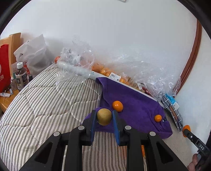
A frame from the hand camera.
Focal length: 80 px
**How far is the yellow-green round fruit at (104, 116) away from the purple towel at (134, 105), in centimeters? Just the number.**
24.2

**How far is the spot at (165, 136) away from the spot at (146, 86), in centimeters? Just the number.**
29.1

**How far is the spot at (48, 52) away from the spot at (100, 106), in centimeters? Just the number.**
49.7

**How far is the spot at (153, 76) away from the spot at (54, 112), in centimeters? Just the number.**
52.8

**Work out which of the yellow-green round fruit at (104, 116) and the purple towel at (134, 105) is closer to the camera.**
yellow-green round fruit

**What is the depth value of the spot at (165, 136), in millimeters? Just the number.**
197

